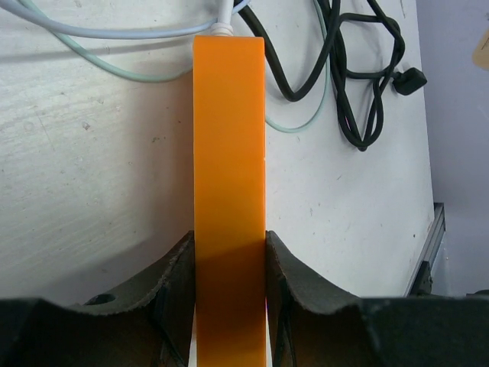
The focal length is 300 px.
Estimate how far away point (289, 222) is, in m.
0.24
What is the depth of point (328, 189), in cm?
28.5
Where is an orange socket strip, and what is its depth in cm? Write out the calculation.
Location: (228, 63)
Endpoints: (195, 201), (265, 201)
Size in the image = 265 − 195 = 70 px
True size ≈ 2.8 cm
Distance from the camera = focal length × true size ÷ size in the image = 300 × 2.8 ÷ 70 = 12.0 cm
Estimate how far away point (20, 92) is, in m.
0.11
